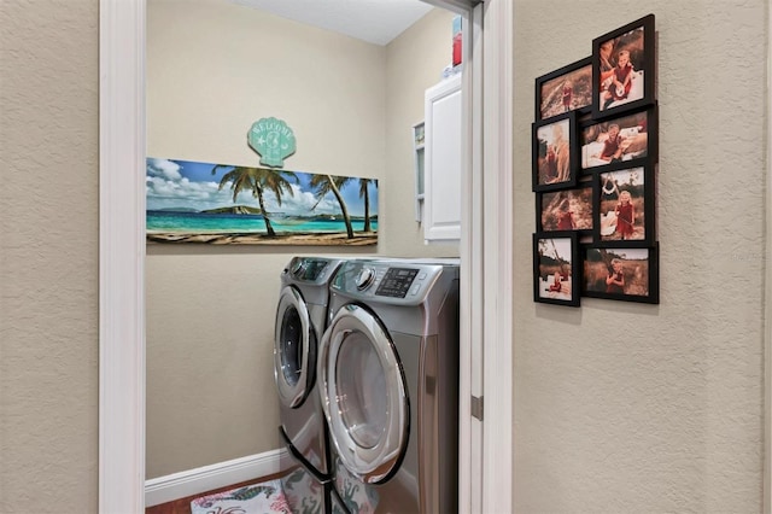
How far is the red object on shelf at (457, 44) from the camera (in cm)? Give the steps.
Edges: (457, 16), (457, 66)
Physical size: about 21.7 cm
Apparent size = 66 - 16 = 50 px
Focal length: about 460 px
Depth = focal length * physical size / apparent size = 460 * 21.7 / 50 = 199.6 cm
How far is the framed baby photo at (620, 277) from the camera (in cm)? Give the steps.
Edges: (582, 274), (659, 274)
Physical size: about 14.9 cm
Apparent size = 659 - 582 = 77 px
Depth = focal length * physical size / apparent size = 460 * 14.9 / 77 = 89.0 cm
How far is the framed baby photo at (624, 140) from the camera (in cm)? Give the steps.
Edges: (580, 143), (657, 132)
Physical size: about 15.3 cm
Apparent size = sqrt((657 - 580)^2 + (143 - 132)^2) = 78 px
Depth = focal length * physical size / apparent size = 460 * 15.3 / 78 = 90.2 cm
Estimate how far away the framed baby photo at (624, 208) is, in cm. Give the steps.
Edges: (627, 168), (627, 241)
Physical size: about 14.1 cm
Apparent size = 241 - 168 = 73 px
Depth = focal length * physical size / apparent size = 460 * 14.1 / 73 = 88.8 cm
